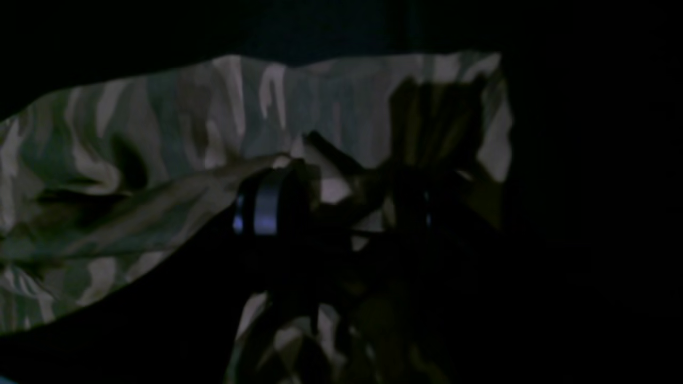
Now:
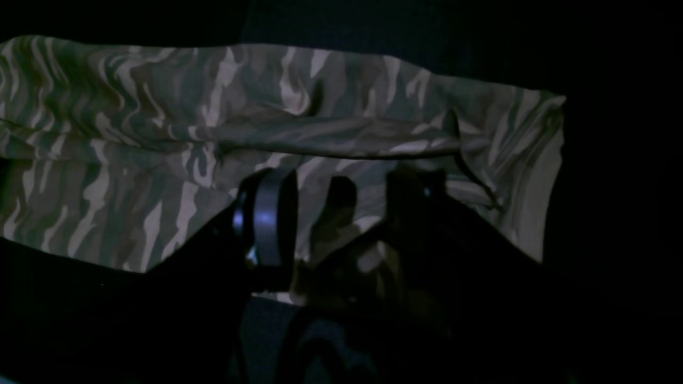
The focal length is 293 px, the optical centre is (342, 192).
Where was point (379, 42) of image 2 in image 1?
[216, 38]
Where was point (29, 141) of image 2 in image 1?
out of view
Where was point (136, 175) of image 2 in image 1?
out of view
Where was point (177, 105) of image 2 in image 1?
out of view
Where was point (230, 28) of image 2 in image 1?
[24, 74]
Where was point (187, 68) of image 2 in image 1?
out of view
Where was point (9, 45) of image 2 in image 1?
out of view
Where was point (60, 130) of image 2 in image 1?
out of view
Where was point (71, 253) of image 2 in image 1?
out of view
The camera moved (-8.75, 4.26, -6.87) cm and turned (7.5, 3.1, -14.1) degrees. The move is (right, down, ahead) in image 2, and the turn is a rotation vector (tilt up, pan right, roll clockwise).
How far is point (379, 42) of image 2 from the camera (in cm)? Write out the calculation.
Same point in image 1: (216, 38)
Lens distortion: small
With the camera's turn undone = (216, 38) rotated by (-7.5, -3.1, 14.1) degrees = (241, 55)
Parallax in x = 241 - 379 = -138 px
Pixels from centre = 241 - 342 = -101 px
Depth = (focal length * move right - pixels from centre * move ahead) / parallax = (293 * (-8.75) - (-101) * (-6.87)) / (-138) = (-2563.75 - 693.87) / (-138) = -3257.62 / (-138) = 23.6 cm
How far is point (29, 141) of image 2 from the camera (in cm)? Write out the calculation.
Same point in image 1: out of view, so can't triangulate
Estimated depth: about 22.6 cm
